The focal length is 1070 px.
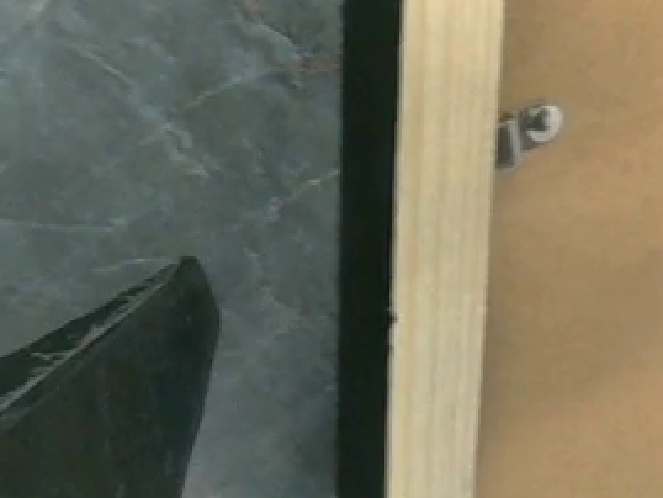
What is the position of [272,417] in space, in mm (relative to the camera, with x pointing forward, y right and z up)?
(172, -8, -26)

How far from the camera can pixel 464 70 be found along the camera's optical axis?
0.141 m

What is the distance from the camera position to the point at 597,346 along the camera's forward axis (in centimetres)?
18.1

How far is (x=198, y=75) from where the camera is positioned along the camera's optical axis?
5.76 inches

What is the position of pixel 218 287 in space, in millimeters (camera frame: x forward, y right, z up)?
(160, -15, -5)

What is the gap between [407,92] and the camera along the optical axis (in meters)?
0.141

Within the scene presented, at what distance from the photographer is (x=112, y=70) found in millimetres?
142

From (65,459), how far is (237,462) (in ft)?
0.223

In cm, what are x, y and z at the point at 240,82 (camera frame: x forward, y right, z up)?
(14.9, -1.2, 2.3)

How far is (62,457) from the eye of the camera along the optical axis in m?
0.106

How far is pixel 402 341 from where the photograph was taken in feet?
0.506

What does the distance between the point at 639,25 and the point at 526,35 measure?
21 mm

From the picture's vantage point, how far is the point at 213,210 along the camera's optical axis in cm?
15.5

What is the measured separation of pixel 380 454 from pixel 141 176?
54 mm

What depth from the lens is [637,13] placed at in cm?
15.8

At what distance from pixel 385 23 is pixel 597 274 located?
61 millimetres

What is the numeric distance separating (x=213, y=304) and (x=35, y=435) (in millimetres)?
54

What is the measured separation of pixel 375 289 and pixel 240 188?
0.079 ft
